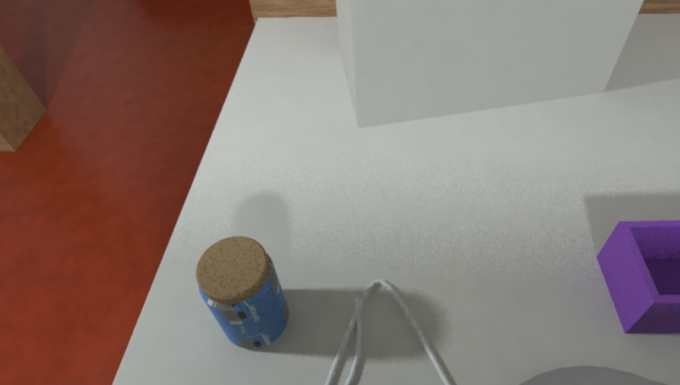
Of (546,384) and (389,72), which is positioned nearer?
(546,384)

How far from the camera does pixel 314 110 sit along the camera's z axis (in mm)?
769

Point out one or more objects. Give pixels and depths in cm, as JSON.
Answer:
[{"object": "jar", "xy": [243, 292], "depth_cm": 43.4}]

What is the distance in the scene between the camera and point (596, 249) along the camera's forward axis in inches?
22.42

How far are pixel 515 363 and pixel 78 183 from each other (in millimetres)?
1628

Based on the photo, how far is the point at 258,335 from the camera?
19.42 inches

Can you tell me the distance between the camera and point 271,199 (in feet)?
2.154

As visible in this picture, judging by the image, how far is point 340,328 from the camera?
1.737 ft

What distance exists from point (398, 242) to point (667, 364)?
305 millimetres

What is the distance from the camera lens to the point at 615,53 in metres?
0.692

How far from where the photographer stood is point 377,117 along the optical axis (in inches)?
28.49

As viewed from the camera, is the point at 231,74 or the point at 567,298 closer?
the point at 567,298

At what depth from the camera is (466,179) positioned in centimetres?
65.4

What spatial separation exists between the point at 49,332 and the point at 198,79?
1128mm

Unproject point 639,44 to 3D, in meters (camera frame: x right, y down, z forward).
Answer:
(0.518, -0.255, 0.819)

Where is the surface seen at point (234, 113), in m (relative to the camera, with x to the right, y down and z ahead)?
(-0.173, -0.130, 0.780)

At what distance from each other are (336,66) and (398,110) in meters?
0.184

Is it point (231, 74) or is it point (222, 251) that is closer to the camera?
point (222, 251)
